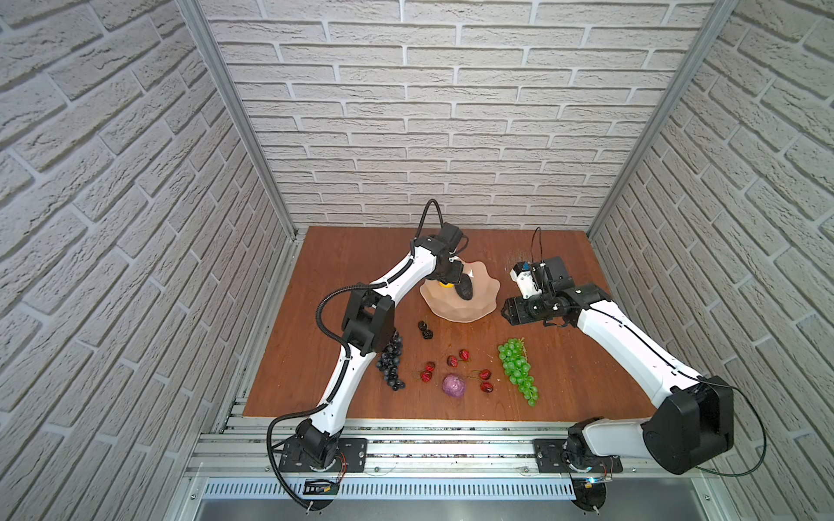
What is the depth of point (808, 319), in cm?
55.7
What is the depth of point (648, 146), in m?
0.968
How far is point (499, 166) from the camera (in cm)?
106.6
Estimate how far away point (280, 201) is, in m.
1.142
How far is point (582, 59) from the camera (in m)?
0.816
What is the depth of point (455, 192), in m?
1.155
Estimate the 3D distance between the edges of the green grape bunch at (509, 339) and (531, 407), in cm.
18.1
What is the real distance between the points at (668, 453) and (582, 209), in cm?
93.4
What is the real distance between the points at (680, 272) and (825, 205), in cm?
33.4
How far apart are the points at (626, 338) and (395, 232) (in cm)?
90.1
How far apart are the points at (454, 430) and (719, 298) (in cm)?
70.8
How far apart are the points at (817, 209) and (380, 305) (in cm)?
78.4
